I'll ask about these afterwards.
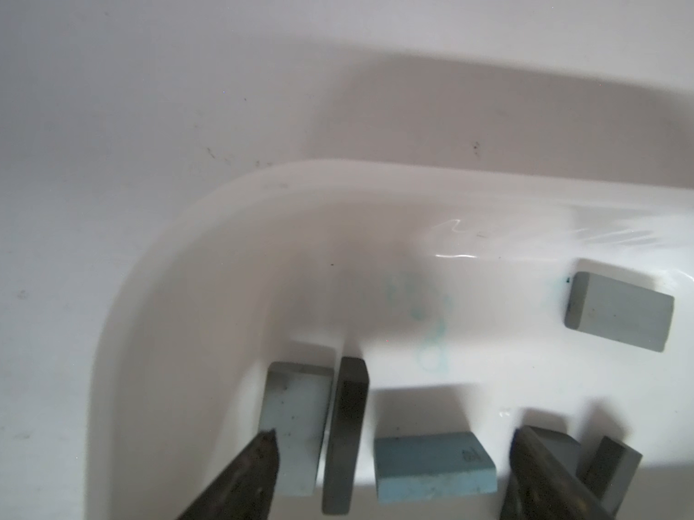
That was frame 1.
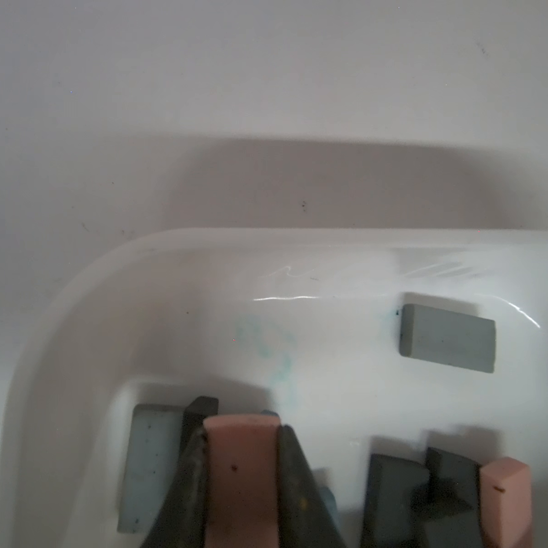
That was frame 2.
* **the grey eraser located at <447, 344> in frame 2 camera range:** 14.8 cm
